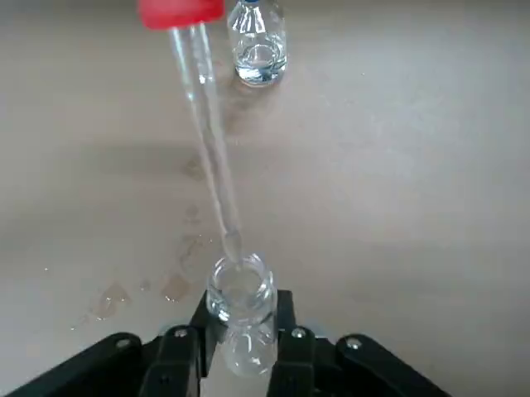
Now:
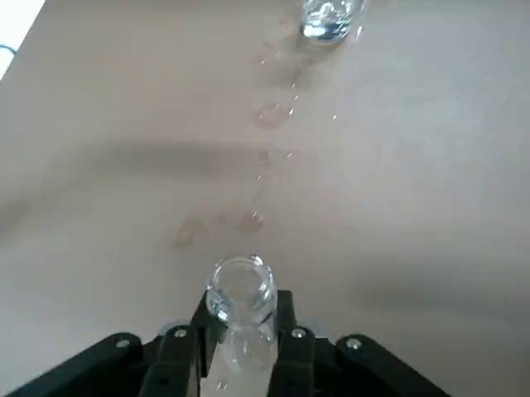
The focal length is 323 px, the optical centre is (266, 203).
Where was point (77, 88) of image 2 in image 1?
[8, 128]
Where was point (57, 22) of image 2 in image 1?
out of view
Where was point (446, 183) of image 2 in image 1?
[387, 228]
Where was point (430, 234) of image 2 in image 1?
[369, 285]
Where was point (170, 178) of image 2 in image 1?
[103, 228]
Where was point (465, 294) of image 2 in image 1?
[404, 350]
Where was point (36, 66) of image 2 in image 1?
out of view
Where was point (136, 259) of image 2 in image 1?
[63, 321]
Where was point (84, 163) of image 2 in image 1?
[12, 213]
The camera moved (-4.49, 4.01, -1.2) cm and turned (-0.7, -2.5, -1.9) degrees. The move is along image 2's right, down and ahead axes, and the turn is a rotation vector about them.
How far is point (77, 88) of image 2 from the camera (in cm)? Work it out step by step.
In image 1: (8, 128)
Lens distortion: small
Without the rotation = (8, 128) rotated by (0.7, 2.5, 1.9) degrees = (32, 118)
Disparity in x = 32 − 77 = -45 px
Pixels from centre = 32 − 266 = -234 px
Depth = (focal length × move right − pixels from centre × move ahead) / disparity = (323 × (-4.49) − (-234) × (-1.2)) / (-45) = (-1450.27 − 280.8) / (-45) = -1731.07 / (-45) = 38.5 cm
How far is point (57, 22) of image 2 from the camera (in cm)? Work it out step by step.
In image 1: out of view, so can't triangulate
Depth ≈ 44.1 cm
